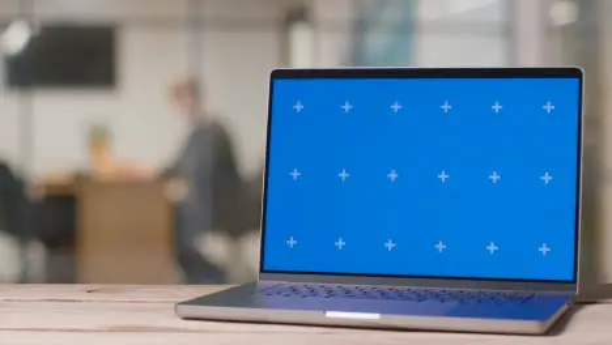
(1) Depth estimate for the spot at pixel (518,242), please. [metres]
Solution: 1.70
(2) What's the camera's distance to the laptop base in metres?
Solution: 1.58
(3) Estimate the distance that separates the laptop at (415,201) and the spot at pixel (305,196). [metres]
Solution: 0.12
(4) How far into the scene is the laptop at (415,201), counting from the camera in metres?
Solution: 1.74
(5) How far away from the viewer does the screen bezel sit in metres?
Solution: 1.72
(6) What's the distance from my viewpoint to the laptop keyboard in metres?
Solution: 1.67
(7) how far away is the spot at pixel (305,196) from the camera in this shot
[metres]
Solution: 1.77
